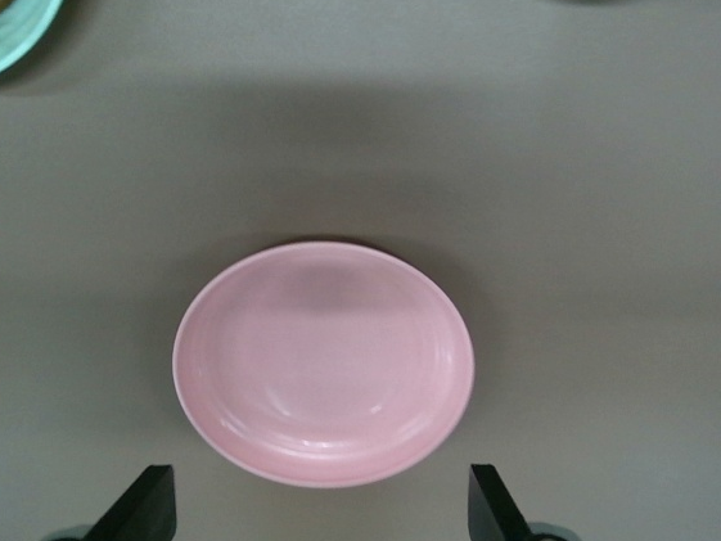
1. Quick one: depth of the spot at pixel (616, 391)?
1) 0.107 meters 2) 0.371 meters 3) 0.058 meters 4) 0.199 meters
2
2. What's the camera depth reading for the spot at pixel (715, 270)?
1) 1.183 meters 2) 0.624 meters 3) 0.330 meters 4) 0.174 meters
3
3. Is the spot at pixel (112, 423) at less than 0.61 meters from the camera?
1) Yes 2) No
1
